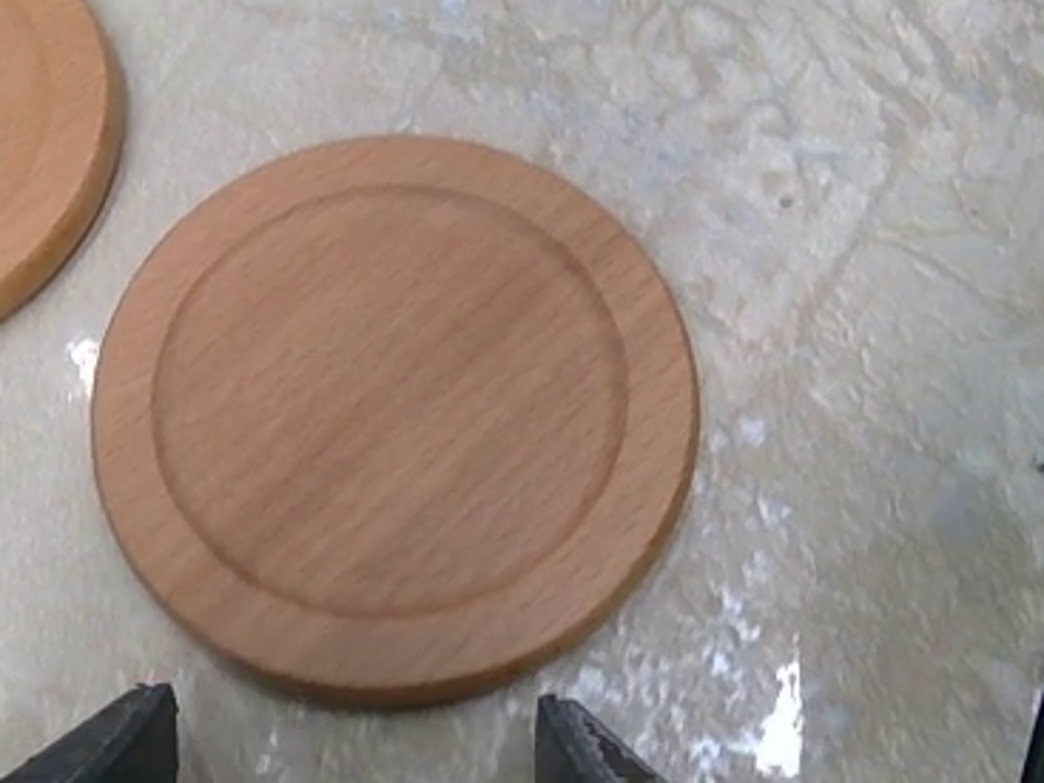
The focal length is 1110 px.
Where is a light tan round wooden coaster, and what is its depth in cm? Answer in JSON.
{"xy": [399, 388], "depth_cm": 16.5}
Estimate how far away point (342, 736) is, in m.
0.15
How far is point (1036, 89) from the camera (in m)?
0.18
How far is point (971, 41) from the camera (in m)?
0.18
